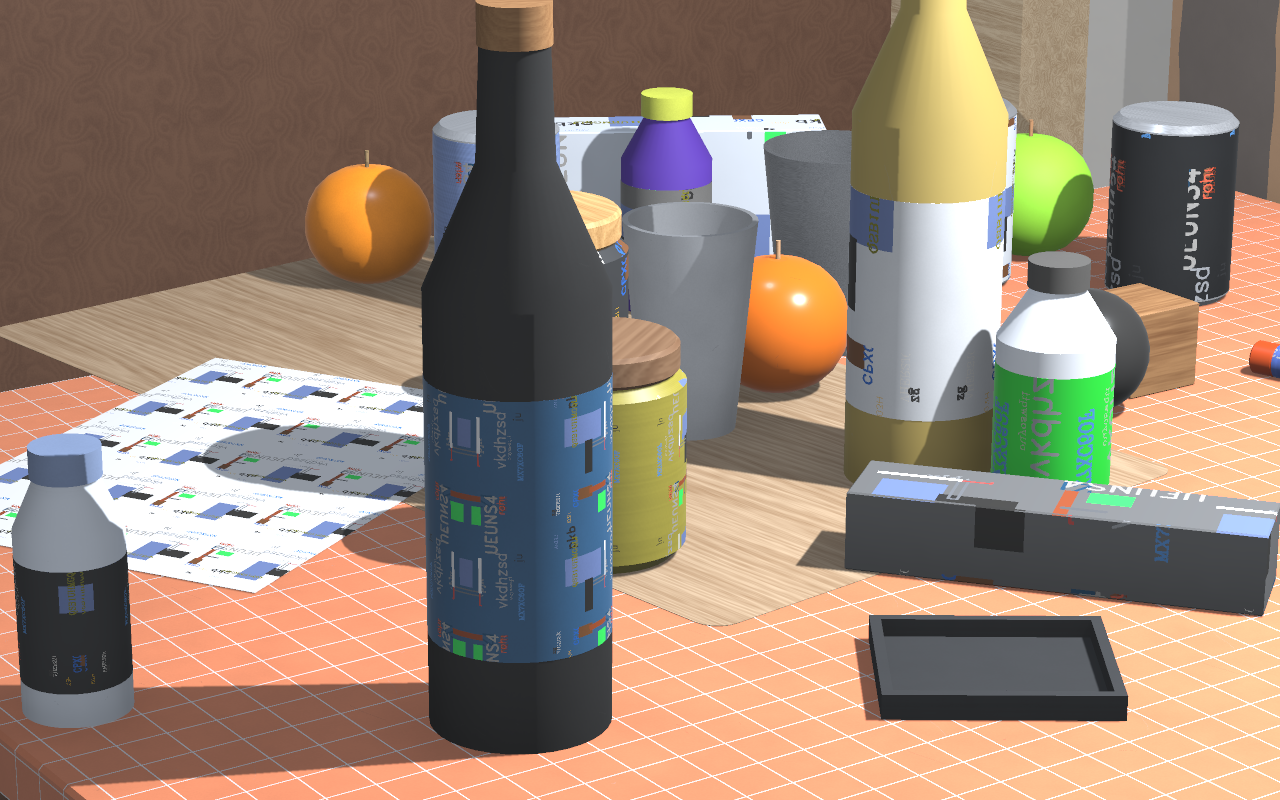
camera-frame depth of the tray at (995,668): 139 centimeters
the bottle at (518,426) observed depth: 127 centimeters
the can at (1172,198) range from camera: 190 centimeters
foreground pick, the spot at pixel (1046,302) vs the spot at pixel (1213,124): The spot at pixel (1046,302)
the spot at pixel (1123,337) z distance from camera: 170 centimeters
